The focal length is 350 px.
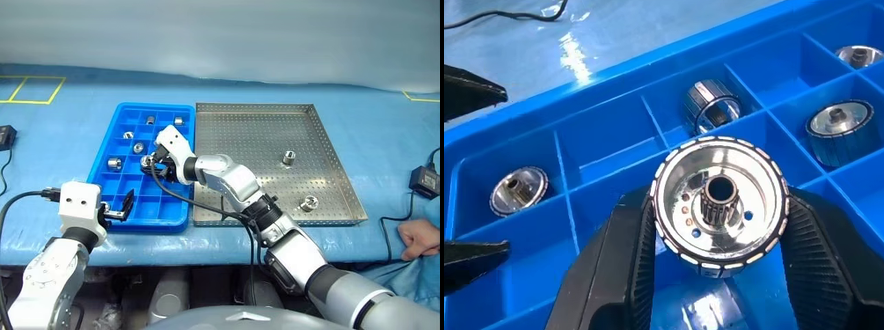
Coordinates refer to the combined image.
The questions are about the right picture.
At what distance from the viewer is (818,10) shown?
20.2cm

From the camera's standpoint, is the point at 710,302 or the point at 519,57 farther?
the point at 519,57

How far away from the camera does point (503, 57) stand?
37.8 centimetres

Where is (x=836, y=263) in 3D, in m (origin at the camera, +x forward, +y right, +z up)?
(0.064, 0.032, -0.018)

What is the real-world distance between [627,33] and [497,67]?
5.53 inches

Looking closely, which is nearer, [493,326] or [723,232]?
[723,232]

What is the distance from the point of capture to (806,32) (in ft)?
0.684

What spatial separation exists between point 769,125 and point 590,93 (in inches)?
3.78

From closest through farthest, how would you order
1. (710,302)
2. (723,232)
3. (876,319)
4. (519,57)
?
1. (876,319)
2. (723,232)
3. (710,302)
4. (519,57)

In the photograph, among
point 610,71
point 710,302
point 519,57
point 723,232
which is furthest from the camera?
point 519,57

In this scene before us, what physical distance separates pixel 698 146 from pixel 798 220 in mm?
32

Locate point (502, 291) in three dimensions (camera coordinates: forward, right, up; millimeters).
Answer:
(174, -79, -62)

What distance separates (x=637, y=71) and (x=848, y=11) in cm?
13.6

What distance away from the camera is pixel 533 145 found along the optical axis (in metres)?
0.197

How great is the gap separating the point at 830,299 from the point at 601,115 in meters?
0.157

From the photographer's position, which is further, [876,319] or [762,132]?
[762,132]

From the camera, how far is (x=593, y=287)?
0.062 metres

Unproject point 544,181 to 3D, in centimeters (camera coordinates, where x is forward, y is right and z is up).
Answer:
(18.6, -6.2, -0.9)

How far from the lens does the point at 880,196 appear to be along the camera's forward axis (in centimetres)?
17.1

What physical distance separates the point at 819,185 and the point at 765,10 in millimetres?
115

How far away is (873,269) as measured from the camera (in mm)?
62

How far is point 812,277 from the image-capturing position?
72 millimetres

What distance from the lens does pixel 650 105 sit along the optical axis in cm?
20.4
